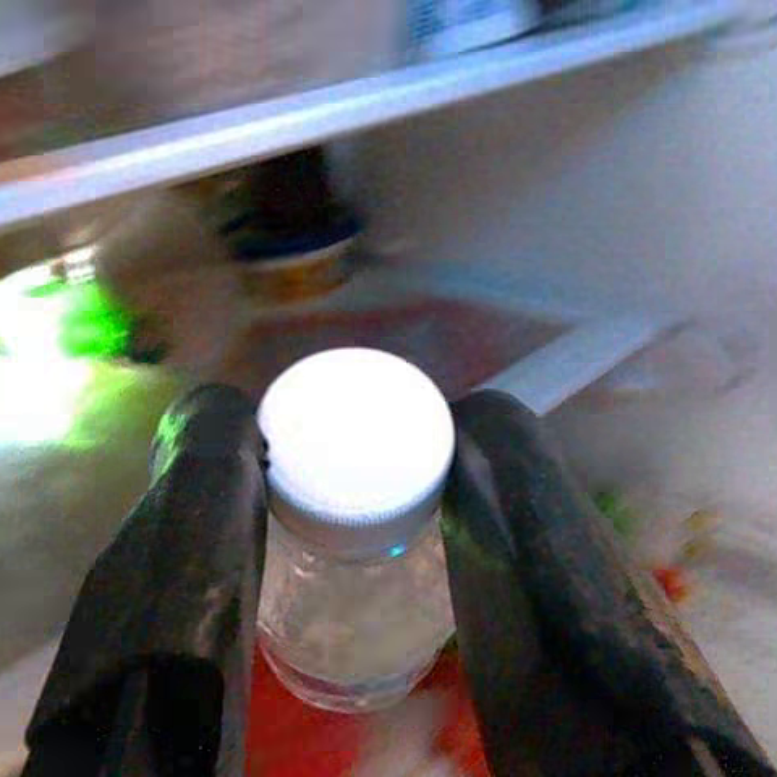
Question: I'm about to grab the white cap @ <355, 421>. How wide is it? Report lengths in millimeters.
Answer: Something like 25 mm.

